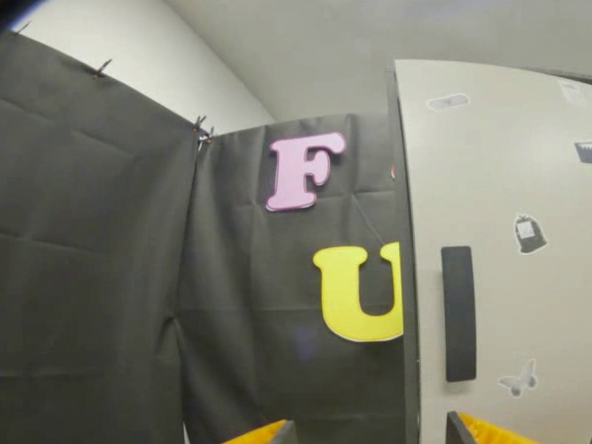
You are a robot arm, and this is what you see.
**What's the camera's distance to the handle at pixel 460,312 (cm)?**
31.5 cm from the camera.

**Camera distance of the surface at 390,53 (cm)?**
The depth is 205.0 cm.

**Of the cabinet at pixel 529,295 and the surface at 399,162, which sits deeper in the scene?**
The farther one is the surface at 399,162.

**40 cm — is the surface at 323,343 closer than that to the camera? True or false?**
false

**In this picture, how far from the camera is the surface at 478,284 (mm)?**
Around 328 mm.

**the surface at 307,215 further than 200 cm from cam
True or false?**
false

